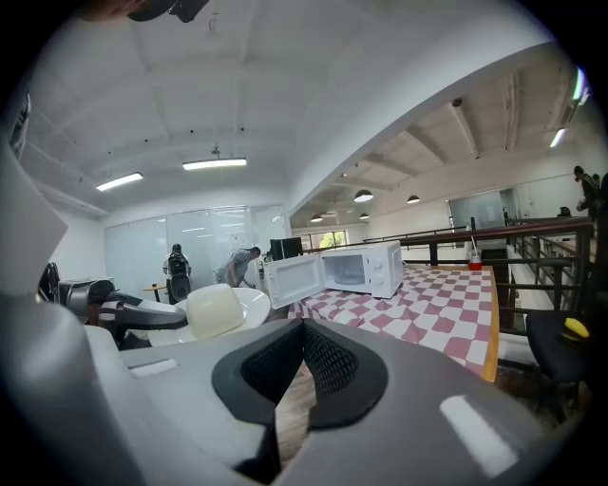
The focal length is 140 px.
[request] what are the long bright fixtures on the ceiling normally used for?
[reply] lighting up the room
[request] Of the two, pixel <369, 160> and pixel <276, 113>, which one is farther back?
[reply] pixel <369, 160>
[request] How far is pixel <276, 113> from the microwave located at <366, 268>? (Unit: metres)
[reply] 3.31 m
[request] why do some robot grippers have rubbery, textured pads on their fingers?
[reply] the texture and soft rubber add friction so things are less likely to slip.
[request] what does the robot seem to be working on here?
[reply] probably loading or unloading a microwave
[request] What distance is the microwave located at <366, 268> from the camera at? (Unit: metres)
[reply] 0.69 m
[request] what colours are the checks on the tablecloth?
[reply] dull red or pink and white
